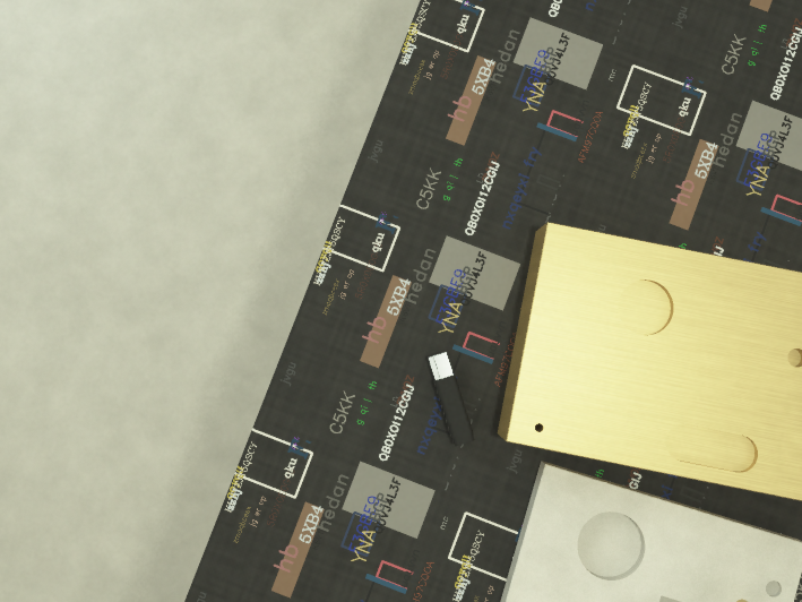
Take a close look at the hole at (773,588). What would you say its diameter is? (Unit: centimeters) 1.0
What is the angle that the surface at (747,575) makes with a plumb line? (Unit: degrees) 90
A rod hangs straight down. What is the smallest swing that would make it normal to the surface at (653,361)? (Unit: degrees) 0
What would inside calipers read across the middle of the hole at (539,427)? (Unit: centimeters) 0.5
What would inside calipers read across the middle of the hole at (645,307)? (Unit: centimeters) 3.2
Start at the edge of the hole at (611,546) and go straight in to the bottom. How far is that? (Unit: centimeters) 0.8
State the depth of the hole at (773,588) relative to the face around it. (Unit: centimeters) 0.3
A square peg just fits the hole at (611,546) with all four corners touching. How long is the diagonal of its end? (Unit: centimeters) 4.1
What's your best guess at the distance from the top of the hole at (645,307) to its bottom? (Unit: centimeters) 0.5
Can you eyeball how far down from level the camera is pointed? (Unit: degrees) 87
